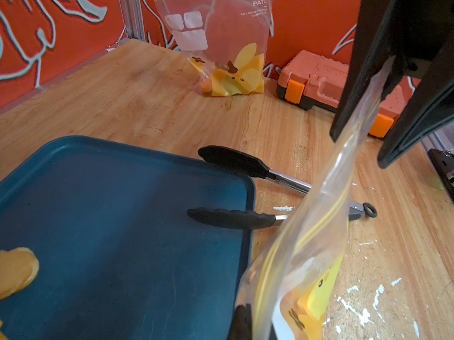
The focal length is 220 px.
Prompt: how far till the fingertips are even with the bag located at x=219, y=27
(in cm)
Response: 37.1 centimetres.

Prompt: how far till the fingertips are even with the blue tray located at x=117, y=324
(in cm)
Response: 5.6 centimetres.

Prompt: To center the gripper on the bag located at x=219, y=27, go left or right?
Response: Left.

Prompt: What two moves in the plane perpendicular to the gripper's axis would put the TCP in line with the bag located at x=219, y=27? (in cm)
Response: Left 5.8 centimetres; up 14.3 centimetres.

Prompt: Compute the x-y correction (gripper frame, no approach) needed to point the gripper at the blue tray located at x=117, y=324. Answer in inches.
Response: Left 4.5 inches; down 3.5 inches.

